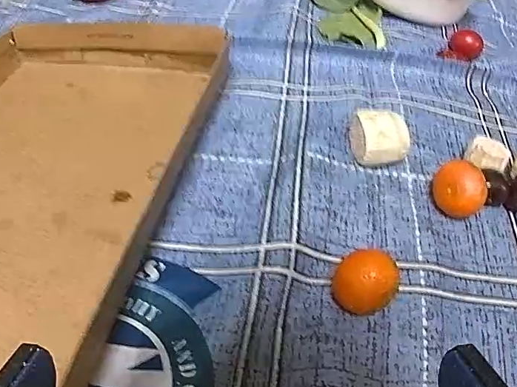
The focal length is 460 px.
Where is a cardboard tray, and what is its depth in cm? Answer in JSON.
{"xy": [5, 218], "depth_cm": 24.1}
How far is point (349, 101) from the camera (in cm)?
31.6
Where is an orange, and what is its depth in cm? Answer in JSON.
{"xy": [367, 275], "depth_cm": 19.4}
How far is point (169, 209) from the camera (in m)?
0.252
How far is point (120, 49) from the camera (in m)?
0.339
